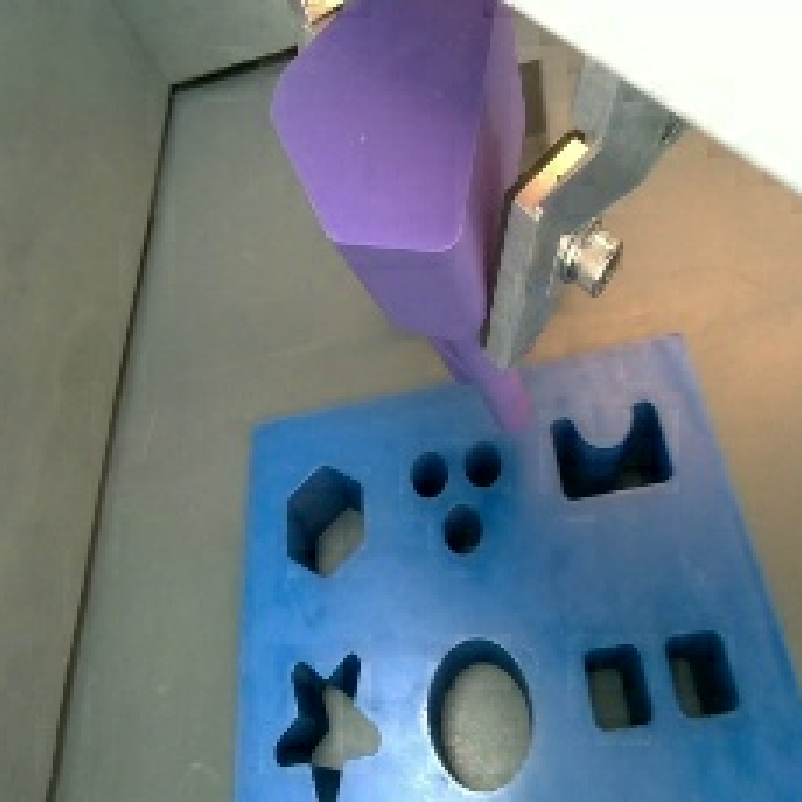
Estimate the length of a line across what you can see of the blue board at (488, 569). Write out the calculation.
Physical size ~ 22.9 cm
Opposite edges: (246, 569), (758, 569)
Size in pixels = 758 - 246 = 512 px
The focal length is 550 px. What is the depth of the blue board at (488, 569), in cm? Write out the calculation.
Distance from the camera = focal length * physical size / size in pixels = 550 * 22.9 / 512 = 24.6 cm
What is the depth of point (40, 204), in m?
0.397
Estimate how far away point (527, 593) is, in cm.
24.1
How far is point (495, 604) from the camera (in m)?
0.242
